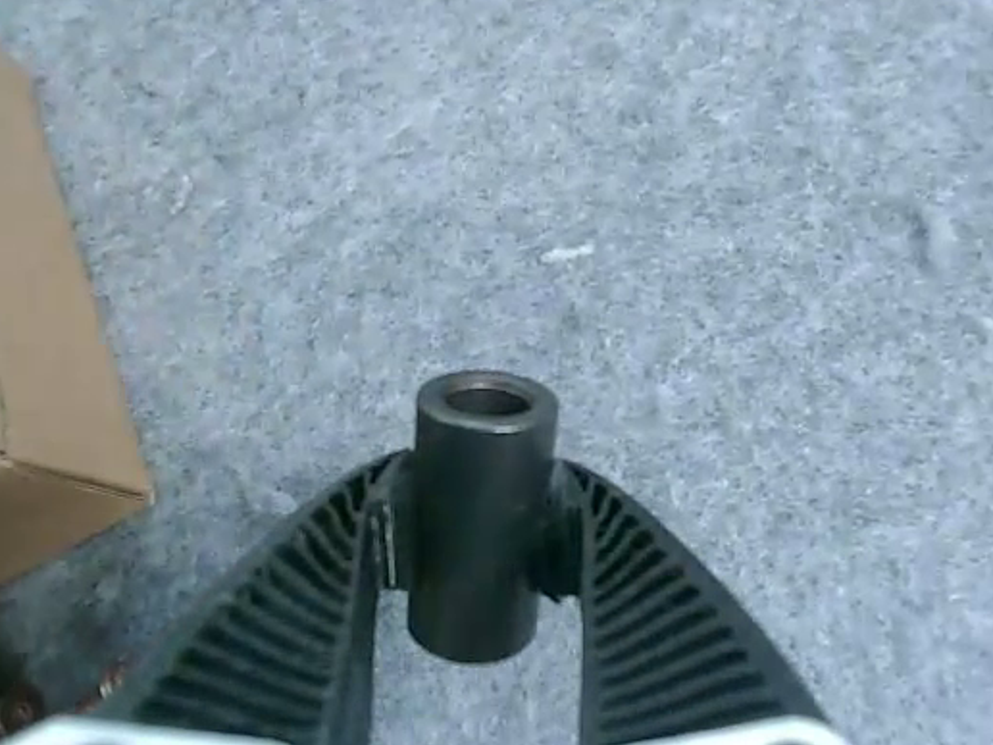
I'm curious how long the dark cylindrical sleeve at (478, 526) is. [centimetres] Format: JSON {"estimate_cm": 4.1}
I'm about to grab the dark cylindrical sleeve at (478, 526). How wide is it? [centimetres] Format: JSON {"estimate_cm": 1.7}
